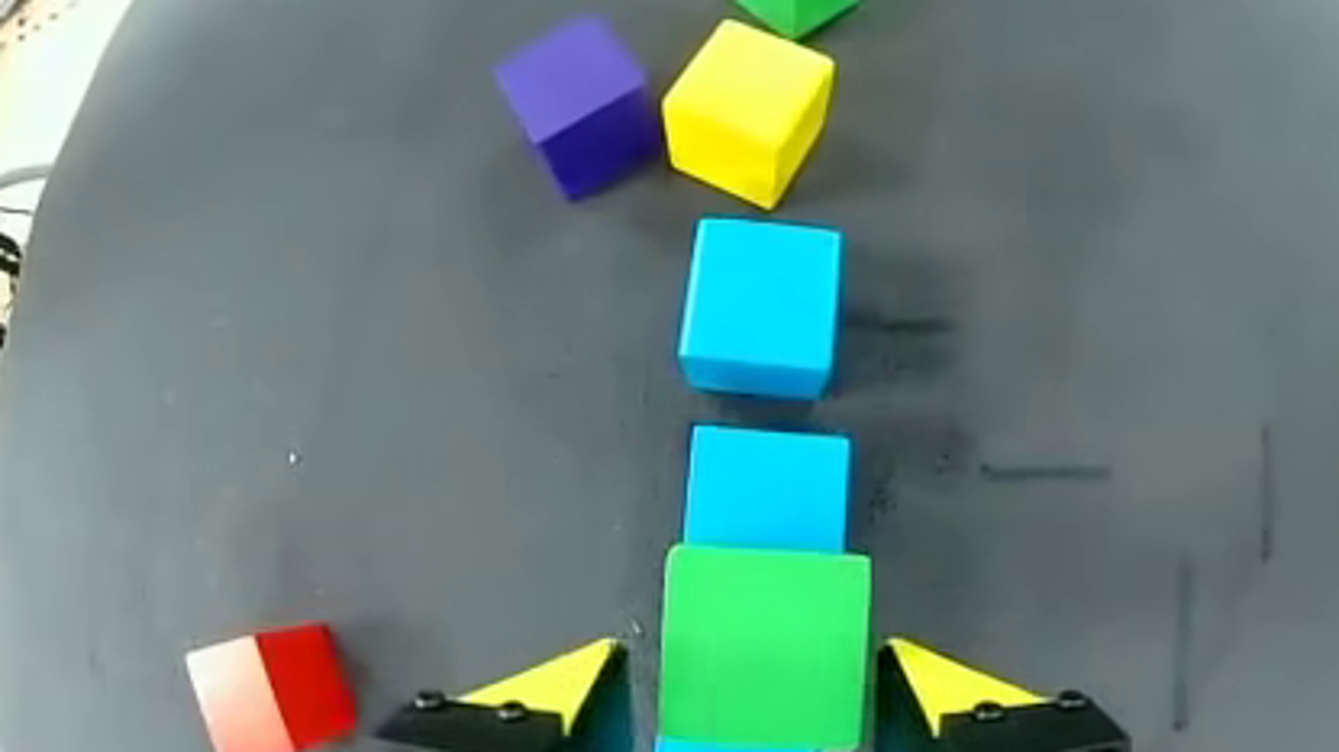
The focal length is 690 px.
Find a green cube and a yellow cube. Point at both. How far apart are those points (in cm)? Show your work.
Green cube: at (766, 627), depth ≈ 9.3 cm
Yellow cube: at (743, 111), depth ≈ 14.1 cm
Gap across the image ≈ 9.6 cm
Depth gap = 14.1 - 9.3 = 4.8 cm
Straight-line distance = √(gap across the image² + depth gap²) = √(9.6² + 4.8²) = 10.7 cm
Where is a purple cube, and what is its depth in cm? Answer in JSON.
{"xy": [572, 85], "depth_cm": 14.2}
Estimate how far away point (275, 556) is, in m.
0.15
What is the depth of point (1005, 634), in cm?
15.1
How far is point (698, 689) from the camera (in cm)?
9.1
